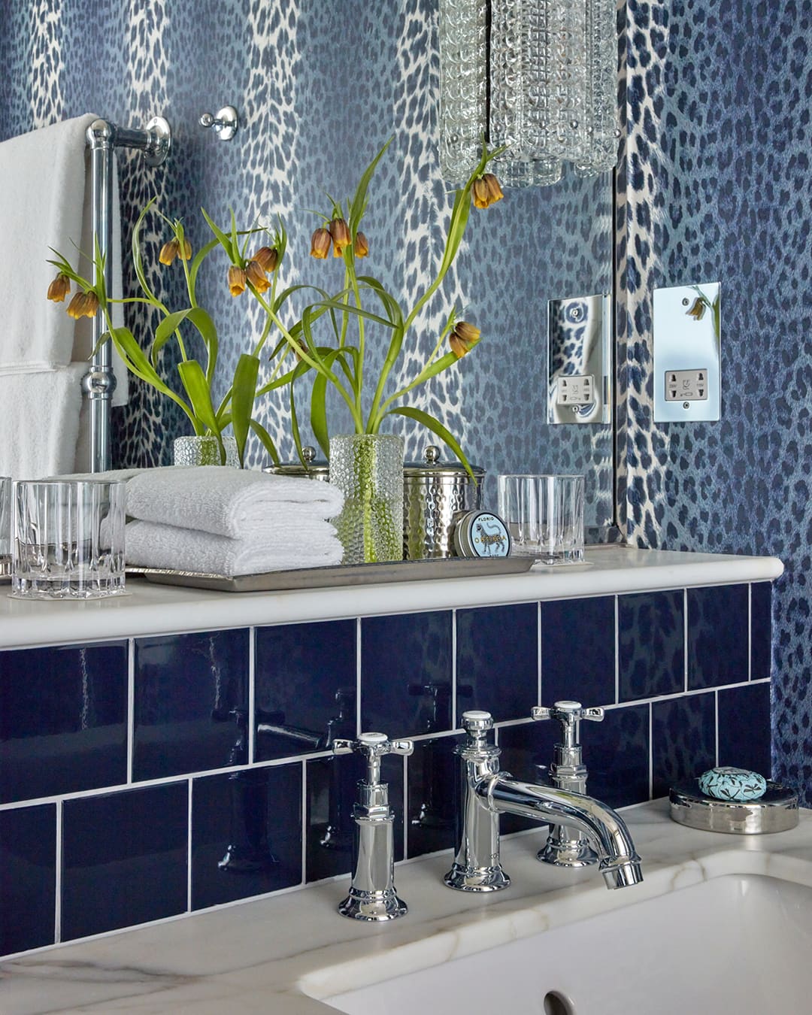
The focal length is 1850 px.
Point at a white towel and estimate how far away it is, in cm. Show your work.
Pixel: (231, 549)
Opposite edges: (125, 549), (342, 551)
Span in pixels = √((342 − 125)² + (551 − 549)²) = 217 px
Actual span ≈ 19.1 cm
Depth = focal length × actual span / span in pixels = 1850 × 19.1 / 217 = 162.8 cm
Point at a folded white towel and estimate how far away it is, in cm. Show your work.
Pixel: (226, 499)
Opposite edges: (127, 495), (342, 501)
Span in pixels = √((342 − 127)² + (501 − 495)²) = 215 px
Actual span ≈ 18.9 cm
Depth = focal length × actual span / span in pixels = 1850 × 18.9 / 215 = 162.6 cm
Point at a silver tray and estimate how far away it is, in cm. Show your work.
Pixel: (343, 576)
Opposite edges: (127, 573), (532, 563)
Span in pixels = √((532 − 127)² + (573 − 563)²) = 405 px
Actual span ≈ 36.0 cm
Depth = focal length × actual span / span in pixels = 1850 × 36.0 / 405 = 164.4 cm
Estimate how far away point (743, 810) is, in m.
1.79
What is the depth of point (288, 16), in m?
1.91
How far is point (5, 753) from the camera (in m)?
1.43
